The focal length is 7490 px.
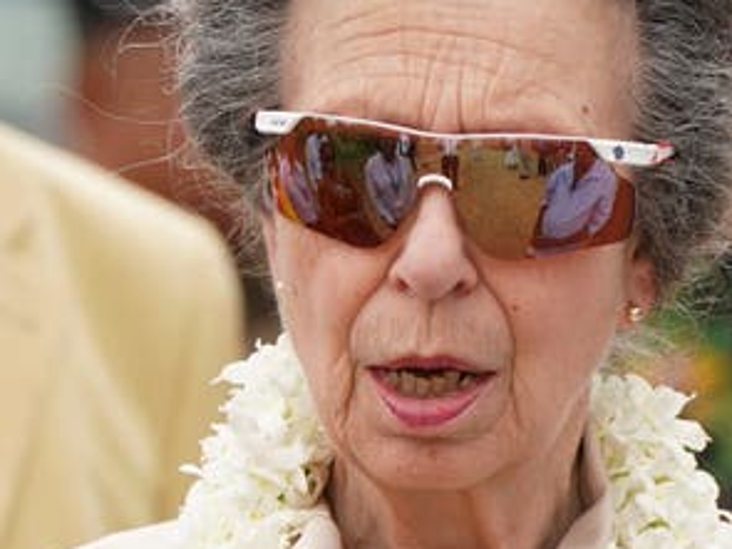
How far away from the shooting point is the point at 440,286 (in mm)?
6875

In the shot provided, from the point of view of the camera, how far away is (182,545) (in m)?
7.26

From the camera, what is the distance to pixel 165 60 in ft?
26.6

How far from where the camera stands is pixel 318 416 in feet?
23.5

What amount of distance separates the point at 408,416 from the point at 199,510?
1.39ft

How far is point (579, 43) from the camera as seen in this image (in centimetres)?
712

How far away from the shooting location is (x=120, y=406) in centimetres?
1034

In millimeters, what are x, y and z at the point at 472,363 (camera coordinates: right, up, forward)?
(99, -83, 6965)

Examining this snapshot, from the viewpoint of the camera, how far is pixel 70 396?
10150 mm

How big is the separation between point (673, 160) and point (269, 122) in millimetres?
471

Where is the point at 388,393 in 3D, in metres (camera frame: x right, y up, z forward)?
(0.02, -0.11, 6.94)

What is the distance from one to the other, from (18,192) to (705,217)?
3193 millimetres

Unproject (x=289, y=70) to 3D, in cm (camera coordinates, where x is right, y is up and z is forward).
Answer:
(-7, 20, 726)

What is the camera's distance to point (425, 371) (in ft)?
22.9

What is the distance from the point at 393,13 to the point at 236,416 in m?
0.56

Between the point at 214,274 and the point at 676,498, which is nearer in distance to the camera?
the point at 676,498

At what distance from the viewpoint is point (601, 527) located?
7395 millimetres

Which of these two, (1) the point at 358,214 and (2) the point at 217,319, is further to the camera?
(2) the point at 217,319

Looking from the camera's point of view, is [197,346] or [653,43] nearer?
[653,43]

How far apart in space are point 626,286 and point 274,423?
379 millimetres

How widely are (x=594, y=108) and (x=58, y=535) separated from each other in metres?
2.76
